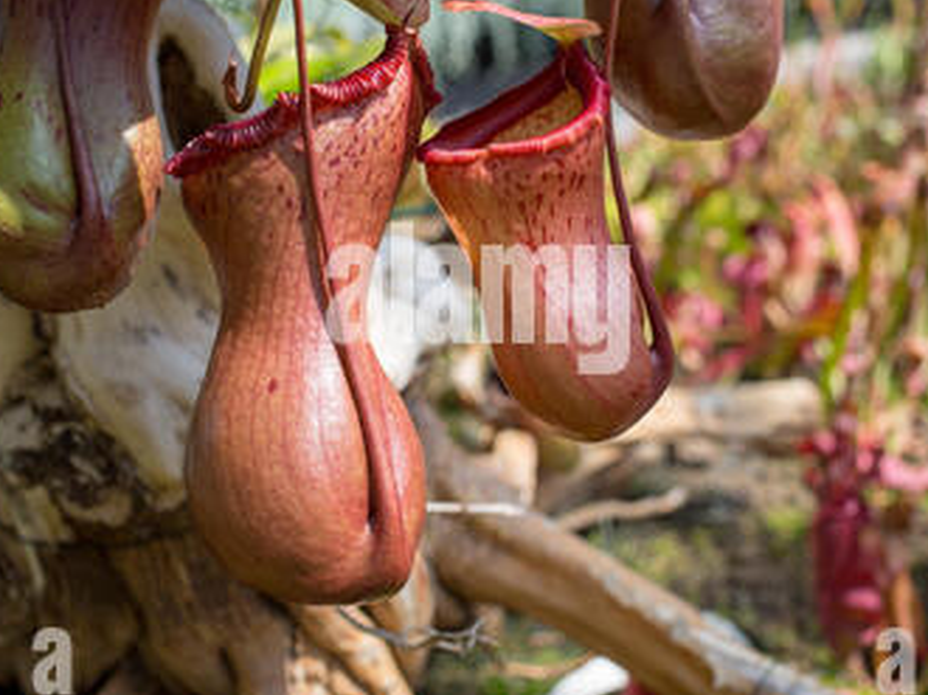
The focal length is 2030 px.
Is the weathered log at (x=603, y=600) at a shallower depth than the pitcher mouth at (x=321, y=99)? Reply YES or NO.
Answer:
NO
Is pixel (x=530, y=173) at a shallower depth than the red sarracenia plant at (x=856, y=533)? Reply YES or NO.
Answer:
YES
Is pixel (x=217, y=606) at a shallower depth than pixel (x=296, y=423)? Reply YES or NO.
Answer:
NO
